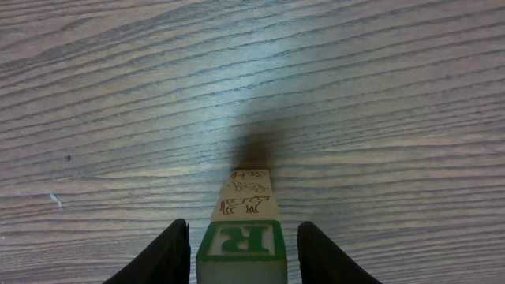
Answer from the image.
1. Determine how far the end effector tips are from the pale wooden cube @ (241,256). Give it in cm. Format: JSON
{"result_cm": 1.3}
